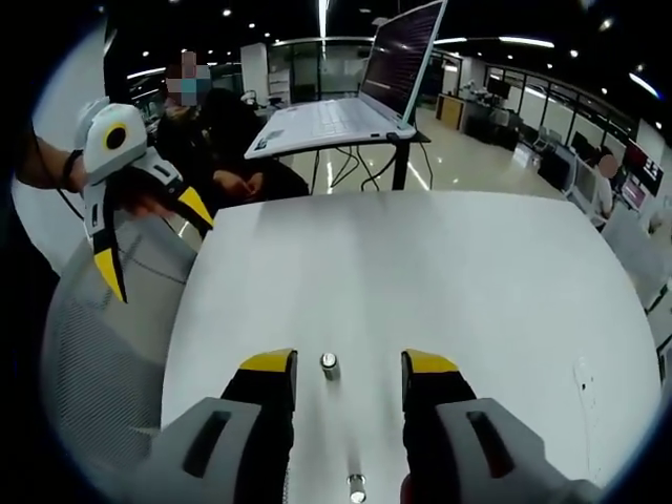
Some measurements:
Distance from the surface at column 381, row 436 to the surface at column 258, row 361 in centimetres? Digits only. 16
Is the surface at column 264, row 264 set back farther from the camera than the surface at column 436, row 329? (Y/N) Y
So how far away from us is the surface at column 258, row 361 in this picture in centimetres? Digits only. 9
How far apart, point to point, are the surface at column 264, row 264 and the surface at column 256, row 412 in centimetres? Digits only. 28
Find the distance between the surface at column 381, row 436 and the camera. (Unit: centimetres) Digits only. 16
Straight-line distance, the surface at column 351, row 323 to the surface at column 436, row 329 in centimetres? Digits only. 10
